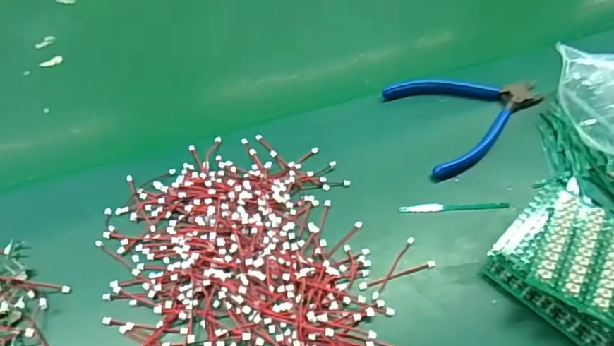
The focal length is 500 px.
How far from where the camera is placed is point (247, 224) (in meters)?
0.372

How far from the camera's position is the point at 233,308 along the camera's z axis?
0.338 meters

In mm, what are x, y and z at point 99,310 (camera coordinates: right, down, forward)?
(-142, 94, 342)

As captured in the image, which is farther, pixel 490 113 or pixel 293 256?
pixel 490 113

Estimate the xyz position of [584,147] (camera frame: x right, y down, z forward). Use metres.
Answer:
(0.232, -0.021, 0.417)

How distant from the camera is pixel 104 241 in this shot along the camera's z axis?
371 mm

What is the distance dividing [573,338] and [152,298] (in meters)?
0.284

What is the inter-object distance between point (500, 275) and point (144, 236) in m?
0.261

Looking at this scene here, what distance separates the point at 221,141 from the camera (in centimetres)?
43.1

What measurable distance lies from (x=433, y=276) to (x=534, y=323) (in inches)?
2.82

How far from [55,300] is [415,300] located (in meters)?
0.251

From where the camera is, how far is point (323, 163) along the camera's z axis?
16.36 inches

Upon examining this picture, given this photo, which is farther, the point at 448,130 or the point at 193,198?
the point at 448,130

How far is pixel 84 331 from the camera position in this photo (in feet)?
1.097

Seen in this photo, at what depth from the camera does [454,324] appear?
1.111 ft

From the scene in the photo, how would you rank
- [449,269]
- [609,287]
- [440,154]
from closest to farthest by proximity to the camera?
[609,287] < [449,269] < [440,154]

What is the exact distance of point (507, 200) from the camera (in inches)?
15.66

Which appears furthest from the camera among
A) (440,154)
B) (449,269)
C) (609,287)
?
(440,154)

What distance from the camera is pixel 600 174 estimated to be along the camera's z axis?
0.405 meters

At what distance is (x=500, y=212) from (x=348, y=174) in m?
0.123

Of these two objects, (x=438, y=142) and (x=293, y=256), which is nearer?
(x=293, y=256)

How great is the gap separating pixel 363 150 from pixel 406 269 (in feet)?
0.368

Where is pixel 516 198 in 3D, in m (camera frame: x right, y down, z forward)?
(0.167, 0.021, 0.398)
